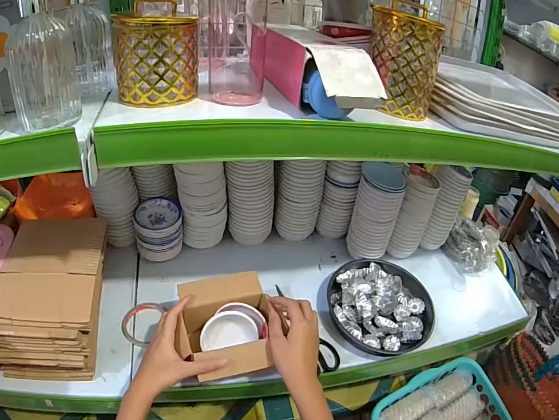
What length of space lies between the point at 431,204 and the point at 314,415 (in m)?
0.48

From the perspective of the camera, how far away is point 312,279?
2.199 feet

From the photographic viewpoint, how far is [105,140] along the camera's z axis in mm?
319

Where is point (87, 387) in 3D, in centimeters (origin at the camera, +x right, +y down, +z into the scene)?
(-27.9, 26.9, 42.0)

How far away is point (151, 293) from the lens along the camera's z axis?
58.4 cm

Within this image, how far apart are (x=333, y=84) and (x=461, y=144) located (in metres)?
0.18

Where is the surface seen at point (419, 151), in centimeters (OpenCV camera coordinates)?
(16.9, -7.0, 39.2)

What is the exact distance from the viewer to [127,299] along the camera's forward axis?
56.6 cm

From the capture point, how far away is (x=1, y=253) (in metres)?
0.42

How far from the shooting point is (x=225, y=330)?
49.5 cm

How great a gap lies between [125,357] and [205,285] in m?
0.17

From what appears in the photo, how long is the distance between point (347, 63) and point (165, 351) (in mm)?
419

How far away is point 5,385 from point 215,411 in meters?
0.37

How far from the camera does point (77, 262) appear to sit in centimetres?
43.7

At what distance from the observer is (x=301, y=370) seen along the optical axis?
0.43 meters

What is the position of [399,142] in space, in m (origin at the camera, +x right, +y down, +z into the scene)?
(0.139, -0.077, 0.381)

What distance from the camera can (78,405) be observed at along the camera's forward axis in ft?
1.47
